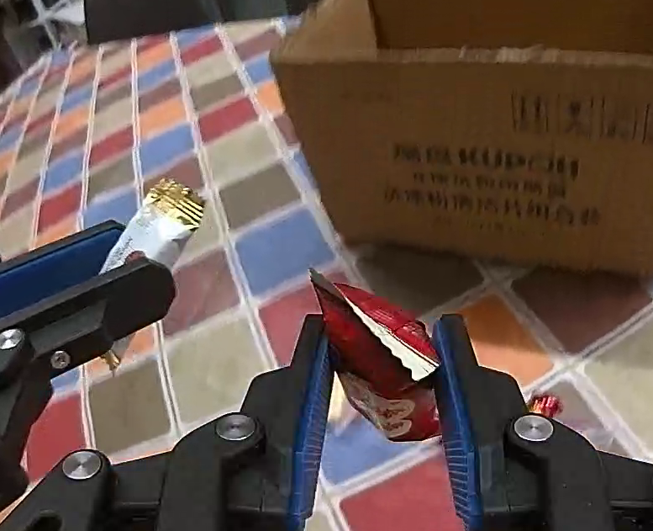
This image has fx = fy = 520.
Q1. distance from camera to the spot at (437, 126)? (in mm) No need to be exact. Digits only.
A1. 252

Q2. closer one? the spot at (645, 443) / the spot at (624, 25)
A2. spot at (645, 443)

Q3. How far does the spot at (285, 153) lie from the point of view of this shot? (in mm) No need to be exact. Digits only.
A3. 469

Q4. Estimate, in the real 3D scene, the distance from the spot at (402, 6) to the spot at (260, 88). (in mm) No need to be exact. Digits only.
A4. 254

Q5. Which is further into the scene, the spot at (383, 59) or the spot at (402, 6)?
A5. spot at (402, 6)

